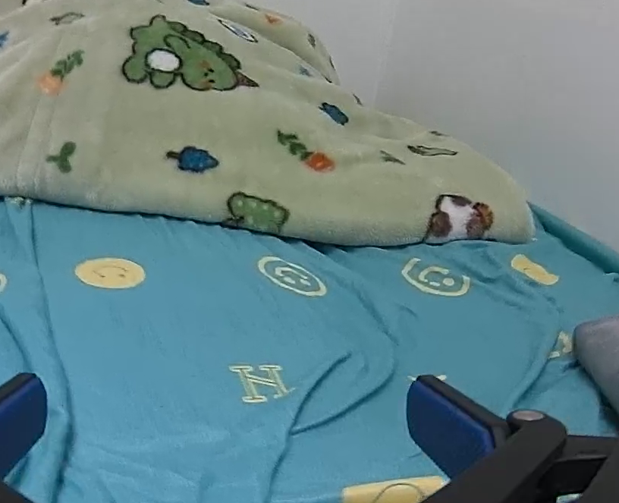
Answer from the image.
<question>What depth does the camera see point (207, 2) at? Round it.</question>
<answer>I'd say 108 centimeters.</answer>
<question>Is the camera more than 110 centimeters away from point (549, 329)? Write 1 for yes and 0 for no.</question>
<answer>0</answer>
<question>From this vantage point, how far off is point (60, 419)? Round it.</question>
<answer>Estimated at 33 centimeters.</answer>
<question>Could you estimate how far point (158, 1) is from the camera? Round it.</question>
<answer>The camera is 84 centimeters from point (158, 1).</answer>
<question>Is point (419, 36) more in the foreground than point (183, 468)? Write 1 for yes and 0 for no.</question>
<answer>0</answer>
